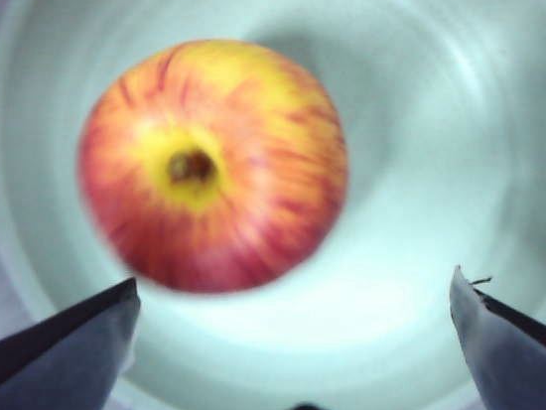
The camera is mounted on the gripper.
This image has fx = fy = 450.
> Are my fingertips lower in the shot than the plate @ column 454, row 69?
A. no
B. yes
B. yes
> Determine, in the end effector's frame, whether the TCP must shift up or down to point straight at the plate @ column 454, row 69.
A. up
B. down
A. up
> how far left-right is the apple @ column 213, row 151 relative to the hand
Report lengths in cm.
1.9 cm left.
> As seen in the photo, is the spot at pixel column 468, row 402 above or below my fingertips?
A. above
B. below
B. below
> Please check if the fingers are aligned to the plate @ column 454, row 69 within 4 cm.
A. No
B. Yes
A. No
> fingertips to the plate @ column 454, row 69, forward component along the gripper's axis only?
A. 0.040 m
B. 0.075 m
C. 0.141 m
A. 0.040 m
